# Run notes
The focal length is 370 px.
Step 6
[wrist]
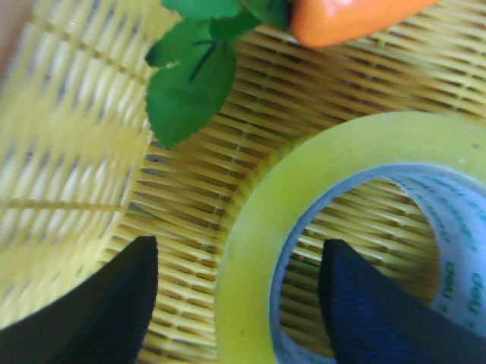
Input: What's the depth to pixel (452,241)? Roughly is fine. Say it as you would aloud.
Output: six inches
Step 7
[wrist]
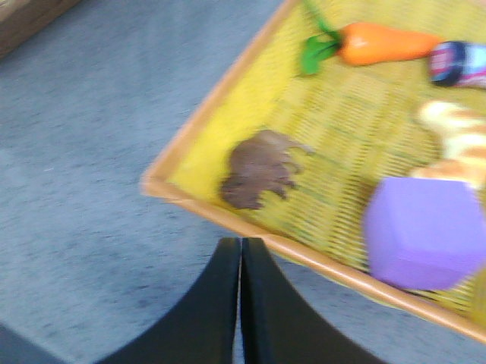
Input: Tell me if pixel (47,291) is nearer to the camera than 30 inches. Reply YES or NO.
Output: YES
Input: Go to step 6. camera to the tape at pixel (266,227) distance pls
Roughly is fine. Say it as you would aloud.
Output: four inches
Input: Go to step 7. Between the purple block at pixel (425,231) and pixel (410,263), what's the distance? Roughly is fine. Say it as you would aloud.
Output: one inch
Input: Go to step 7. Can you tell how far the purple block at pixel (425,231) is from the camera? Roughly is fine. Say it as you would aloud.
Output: ten inches
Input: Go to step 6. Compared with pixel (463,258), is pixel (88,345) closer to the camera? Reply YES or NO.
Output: YES
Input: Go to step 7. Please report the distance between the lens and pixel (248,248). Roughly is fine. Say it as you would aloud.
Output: four inches
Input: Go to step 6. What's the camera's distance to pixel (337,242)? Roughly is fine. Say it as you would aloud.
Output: four inches
